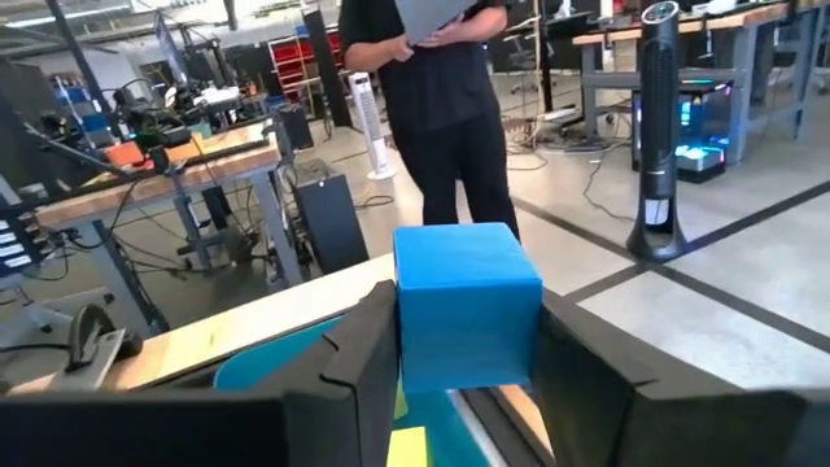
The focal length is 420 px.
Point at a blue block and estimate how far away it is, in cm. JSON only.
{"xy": [468, 278], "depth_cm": 8.6}
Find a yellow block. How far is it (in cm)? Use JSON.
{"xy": [407, 443], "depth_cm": 22.5}
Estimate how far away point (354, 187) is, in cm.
361.1
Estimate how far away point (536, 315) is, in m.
0.090
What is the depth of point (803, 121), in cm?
261.1
